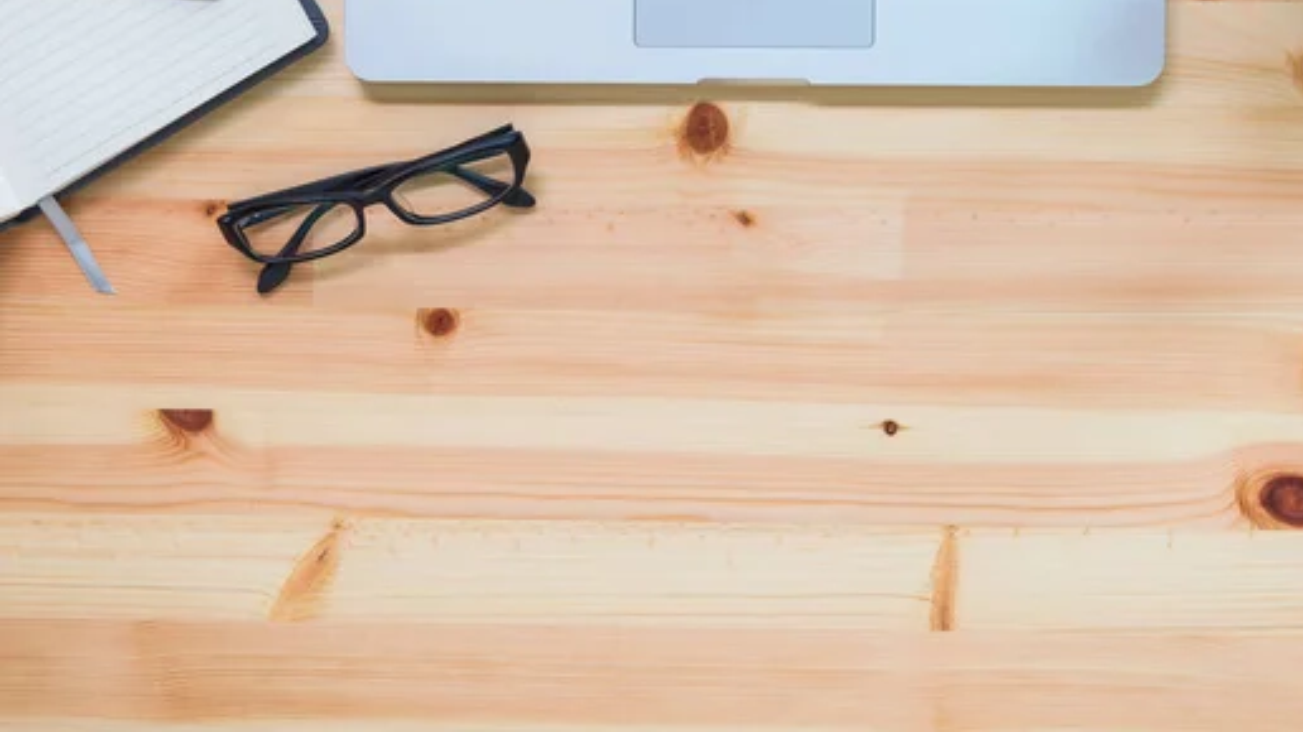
The true length of the eyeglasses, not its pixel size, is 0.141 metres.
Physically, the eyeglass lens @ x=458, y=188 is about 0.054 metres in length.
Looking through the camera, the eyeglass lens @ x=458, y=188 is about 0.881 metres away.
